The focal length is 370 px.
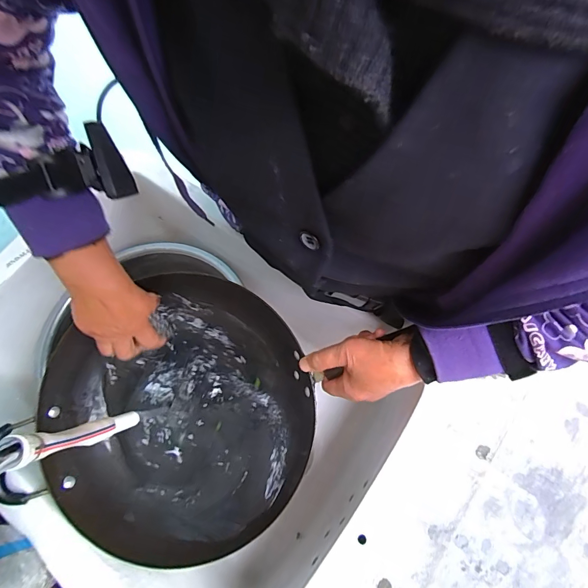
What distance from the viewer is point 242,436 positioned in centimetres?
46.2

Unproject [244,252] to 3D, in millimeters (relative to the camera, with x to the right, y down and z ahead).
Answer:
(-71, -59, 527)

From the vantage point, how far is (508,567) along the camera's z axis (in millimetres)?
407

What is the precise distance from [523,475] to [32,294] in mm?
743

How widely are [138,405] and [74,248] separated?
226mm

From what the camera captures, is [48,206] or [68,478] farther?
[68,478]

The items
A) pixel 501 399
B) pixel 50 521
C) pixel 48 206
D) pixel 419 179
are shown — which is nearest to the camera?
pixel 419 179

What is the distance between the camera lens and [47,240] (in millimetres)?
331

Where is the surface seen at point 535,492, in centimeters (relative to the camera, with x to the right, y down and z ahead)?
(28.4, 23.4, 43.3)

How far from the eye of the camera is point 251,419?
46.6cm

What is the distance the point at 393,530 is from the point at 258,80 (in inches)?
18.84

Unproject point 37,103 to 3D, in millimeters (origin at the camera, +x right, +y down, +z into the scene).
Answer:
(-206, -152, 294)

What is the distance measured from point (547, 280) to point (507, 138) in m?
0.057

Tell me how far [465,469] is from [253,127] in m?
0.464

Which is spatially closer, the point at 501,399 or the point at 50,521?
the point at 50,521

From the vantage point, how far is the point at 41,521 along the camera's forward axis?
1.344 feet

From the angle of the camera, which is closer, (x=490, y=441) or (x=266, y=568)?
(x=490, y=441)

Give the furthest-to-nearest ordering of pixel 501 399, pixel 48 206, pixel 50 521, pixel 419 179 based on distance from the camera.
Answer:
pixel 501 399 > pixel 50 521 > pixel 48 206 > pixel 419 179

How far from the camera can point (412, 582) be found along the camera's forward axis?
1.328 ft

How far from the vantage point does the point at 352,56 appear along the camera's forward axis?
106mm

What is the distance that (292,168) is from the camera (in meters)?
0.173

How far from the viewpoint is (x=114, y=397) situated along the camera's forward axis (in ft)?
1.599

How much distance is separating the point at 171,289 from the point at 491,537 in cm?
47.9
